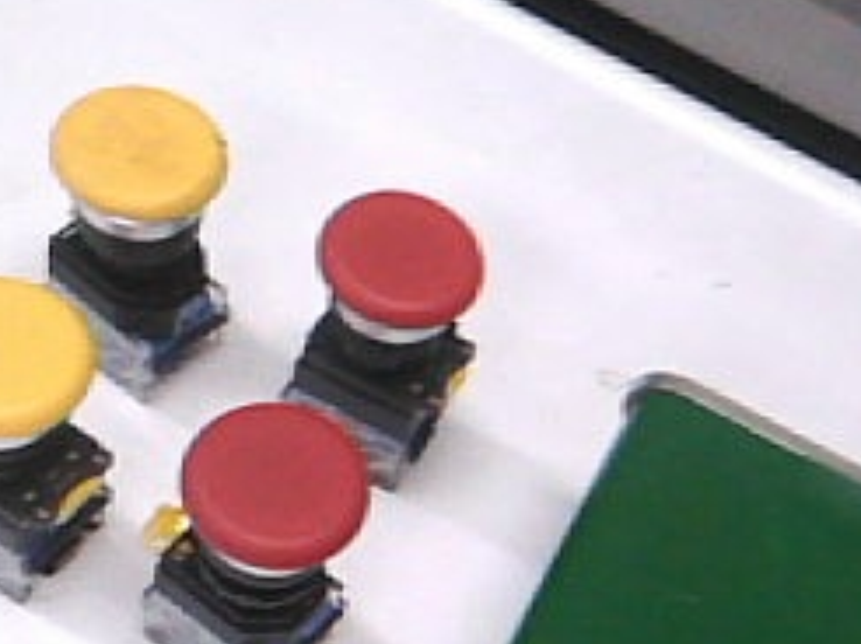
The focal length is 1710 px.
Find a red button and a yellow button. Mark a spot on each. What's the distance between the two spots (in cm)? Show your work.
Red button: at (271, 474), depth ~ 34.6 cm
Yellow button: at (138, 152), depth ~ 38.2 cm
Offset across the image ~ 8.0 cm
Depth offset = 38.2 - 34.6 = 3.6 cm
Total distance = sqrt(offset across the image**2 + depth offset**2) = sqrt(8.0**2 + 3.6**2) = 8.8 cm
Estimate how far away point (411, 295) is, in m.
0.381
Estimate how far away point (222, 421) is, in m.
0.350
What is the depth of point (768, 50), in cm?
52.8
